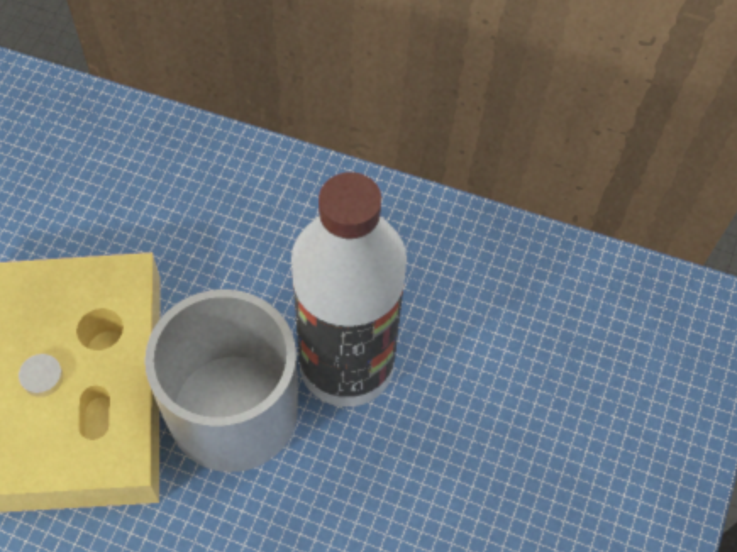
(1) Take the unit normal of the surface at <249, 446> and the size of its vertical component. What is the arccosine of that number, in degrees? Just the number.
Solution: 89
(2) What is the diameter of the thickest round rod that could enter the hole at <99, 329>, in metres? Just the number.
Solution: 0.03
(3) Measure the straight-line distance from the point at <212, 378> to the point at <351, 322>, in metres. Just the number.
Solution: 0.14
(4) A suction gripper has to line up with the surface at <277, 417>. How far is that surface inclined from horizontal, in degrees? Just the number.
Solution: 89
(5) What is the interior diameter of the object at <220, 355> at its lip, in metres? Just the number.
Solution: 0.07
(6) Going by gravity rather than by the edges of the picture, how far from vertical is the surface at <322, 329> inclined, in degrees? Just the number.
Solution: 0
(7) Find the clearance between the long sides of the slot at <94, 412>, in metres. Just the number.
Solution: 0.02
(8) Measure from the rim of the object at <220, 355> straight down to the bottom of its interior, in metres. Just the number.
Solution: 0.08
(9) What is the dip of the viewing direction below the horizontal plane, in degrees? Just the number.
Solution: 60
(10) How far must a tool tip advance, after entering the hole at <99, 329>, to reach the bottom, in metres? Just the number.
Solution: 0.03
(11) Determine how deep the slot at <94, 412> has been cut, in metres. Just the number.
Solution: 0.02
